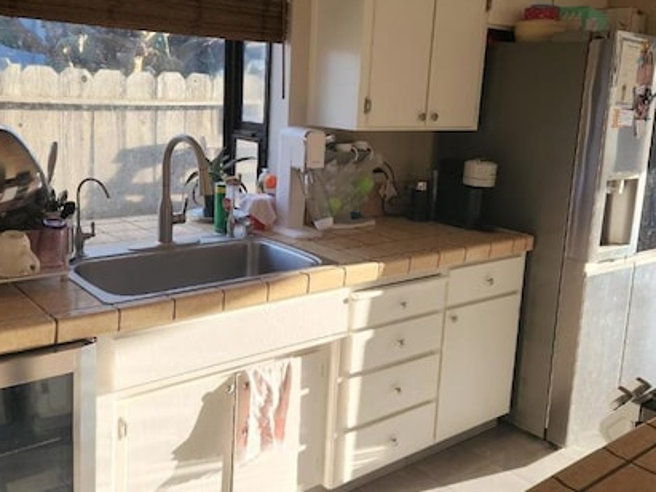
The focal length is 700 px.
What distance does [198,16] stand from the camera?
245cm

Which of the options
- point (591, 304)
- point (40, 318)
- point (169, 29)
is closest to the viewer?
point (40, 318)

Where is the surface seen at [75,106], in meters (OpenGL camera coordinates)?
(-0.88, 0.49, -2.42)

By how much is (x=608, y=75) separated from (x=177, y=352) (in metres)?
1.89

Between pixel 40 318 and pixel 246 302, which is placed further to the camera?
pixel 246 302

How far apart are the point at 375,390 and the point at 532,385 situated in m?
0.93

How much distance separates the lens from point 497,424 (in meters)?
3.19

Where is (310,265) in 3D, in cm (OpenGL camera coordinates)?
(-6, -6, -232)

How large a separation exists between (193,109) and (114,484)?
146 centimetres

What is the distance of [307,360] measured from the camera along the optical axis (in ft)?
7.45

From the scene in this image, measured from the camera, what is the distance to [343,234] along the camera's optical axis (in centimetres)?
272

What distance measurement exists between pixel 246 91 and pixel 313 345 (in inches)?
46.1

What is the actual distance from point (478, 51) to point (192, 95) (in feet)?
3.91

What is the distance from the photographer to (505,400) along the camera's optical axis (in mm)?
3054

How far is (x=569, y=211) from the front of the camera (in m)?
2.81

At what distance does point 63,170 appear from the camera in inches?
96.8

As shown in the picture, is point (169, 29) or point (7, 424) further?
point (169, 29)

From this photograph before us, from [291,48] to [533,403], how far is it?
1.81 meters

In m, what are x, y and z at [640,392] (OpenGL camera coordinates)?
(0.60, -0.28, -1.38)

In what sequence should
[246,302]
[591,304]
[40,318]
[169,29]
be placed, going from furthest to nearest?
[591,304], [169,29], [246,302], [40,318]

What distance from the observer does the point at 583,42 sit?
2670mm

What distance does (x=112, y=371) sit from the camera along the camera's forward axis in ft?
5.90

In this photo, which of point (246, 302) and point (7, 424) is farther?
point (246, 302)
